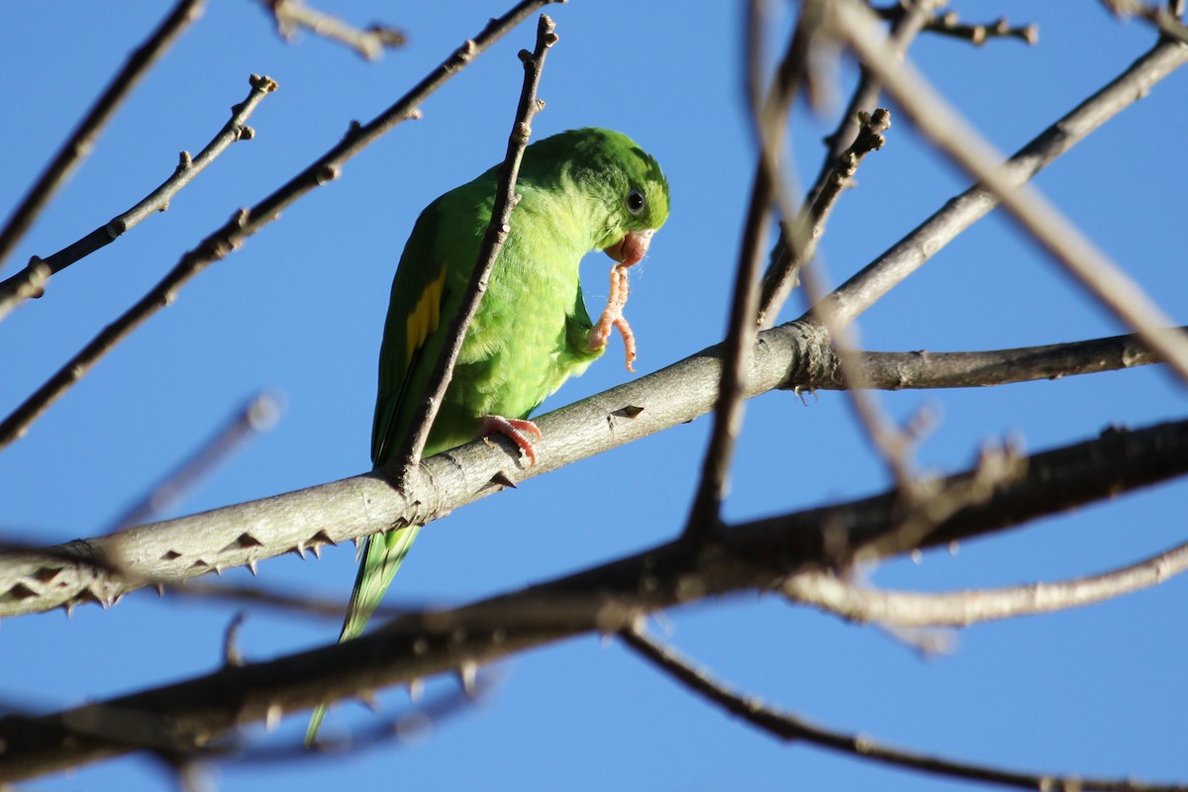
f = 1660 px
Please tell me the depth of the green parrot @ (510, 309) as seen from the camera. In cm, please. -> About 51.7 cm.
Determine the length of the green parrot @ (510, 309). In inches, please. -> About 8.7 in.
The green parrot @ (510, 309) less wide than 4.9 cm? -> No.
